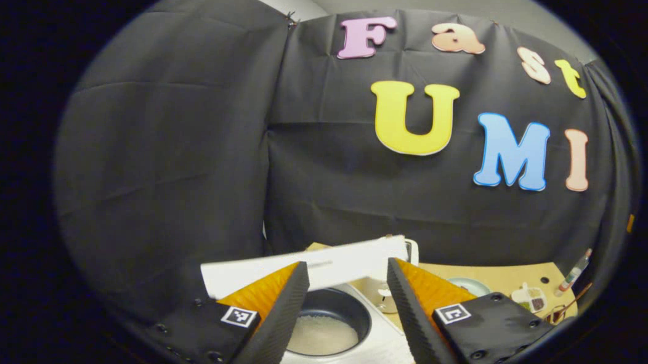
The distance between the lens and the spot at pixel 191,172 is 64.0 cm.
The distance between the lens and the spot at pixel 229,143 is 77.0 cm.
The distance between the lens and the spot at pixel 313,190 is 91.1 cm.
The distance between the lens and the spot at pixel 214,237 is 73.7 cm.
The distance between the lens and the spot at pixel 318,228 is 93.9 cm.
